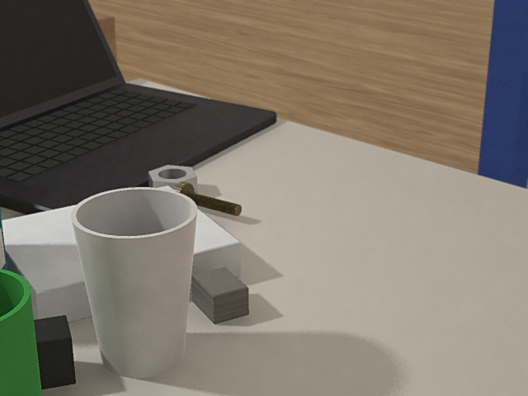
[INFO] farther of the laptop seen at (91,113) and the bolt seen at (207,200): laptop
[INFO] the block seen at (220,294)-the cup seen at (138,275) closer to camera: cup
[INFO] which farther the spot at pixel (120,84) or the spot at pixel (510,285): spot at pixel (120,84)
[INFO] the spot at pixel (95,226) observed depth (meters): 0.568
